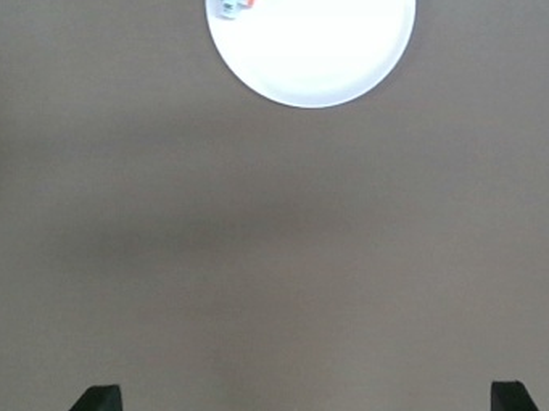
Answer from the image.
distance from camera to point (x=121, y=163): 24.5 in
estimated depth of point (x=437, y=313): 25.0 in
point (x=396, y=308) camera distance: 25.1 in
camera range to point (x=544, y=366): 25.2 in
